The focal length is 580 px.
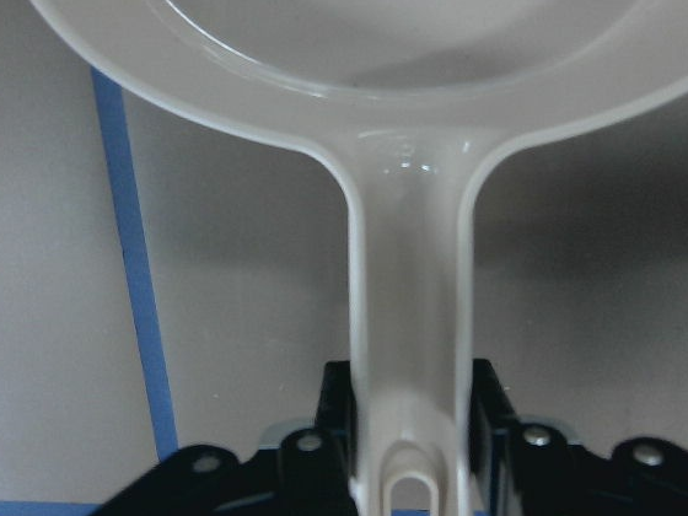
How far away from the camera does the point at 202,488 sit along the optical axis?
3.88 inches

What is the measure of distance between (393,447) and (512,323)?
84 mm

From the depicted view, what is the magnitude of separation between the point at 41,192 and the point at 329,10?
0.408 ft

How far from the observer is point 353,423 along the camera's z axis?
139 millimetres

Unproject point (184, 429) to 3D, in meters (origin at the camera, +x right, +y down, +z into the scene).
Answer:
(-0.066, 0.071, 0.241)

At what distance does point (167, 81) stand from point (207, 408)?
136 millimetres

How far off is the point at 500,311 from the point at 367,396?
0.09 meters

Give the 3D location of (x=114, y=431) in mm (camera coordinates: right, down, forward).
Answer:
(-95, 73, 244)

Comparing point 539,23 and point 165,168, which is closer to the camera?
point 539,23

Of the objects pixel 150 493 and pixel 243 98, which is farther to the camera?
pixel 243 98

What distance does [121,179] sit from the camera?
21.1 cm

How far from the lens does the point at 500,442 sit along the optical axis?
117mm

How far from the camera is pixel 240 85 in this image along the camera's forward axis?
181 millimetres

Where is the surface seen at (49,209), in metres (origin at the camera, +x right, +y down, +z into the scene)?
(-0.109, -0.018, 0.217)

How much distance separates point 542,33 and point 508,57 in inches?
0.49

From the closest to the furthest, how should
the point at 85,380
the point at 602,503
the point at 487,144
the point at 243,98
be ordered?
1. the point at 602,503
2. the point at 487,144
3. the point at 243,98
4. the point at 85,380

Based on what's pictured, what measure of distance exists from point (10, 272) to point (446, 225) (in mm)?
174

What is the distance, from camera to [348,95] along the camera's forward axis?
188 mm

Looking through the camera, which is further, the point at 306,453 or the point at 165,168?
the point at 165,168

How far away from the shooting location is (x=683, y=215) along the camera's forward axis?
197mm

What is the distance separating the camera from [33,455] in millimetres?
251

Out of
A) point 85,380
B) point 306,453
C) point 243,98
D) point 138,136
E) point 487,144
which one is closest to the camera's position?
point 306,453

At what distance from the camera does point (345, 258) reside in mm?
211
